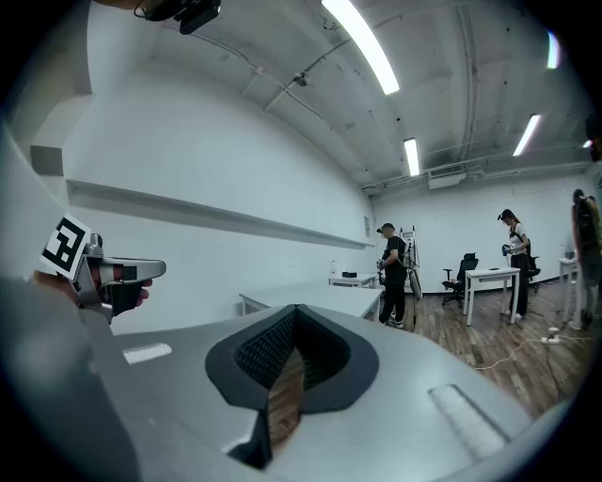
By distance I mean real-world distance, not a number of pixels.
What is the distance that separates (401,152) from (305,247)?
9.401 ft

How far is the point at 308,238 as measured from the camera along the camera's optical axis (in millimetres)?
2032

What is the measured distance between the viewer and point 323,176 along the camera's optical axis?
228.6 cm

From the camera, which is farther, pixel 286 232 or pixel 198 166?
pixel 286 232

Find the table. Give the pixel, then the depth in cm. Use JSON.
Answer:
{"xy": [320, 299], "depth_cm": 104.4}

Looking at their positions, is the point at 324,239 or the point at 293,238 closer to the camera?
the point at 293,238

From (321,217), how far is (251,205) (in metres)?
1.081

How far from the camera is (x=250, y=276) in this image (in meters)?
1.340

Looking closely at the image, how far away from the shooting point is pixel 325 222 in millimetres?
2132

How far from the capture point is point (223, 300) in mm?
1117

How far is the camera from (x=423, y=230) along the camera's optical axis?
2.919 m

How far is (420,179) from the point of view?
2.889 meters

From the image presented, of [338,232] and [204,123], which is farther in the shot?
[338,232]

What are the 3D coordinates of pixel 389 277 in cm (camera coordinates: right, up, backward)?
(124.2, -52.0, -173.9)

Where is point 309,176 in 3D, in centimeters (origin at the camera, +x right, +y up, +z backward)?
(15.3, 94.4, -202.7)

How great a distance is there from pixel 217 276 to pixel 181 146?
1.182 meters

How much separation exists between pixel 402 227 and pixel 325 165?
8.679 feet

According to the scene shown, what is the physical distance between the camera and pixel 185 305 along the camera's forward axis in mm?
892
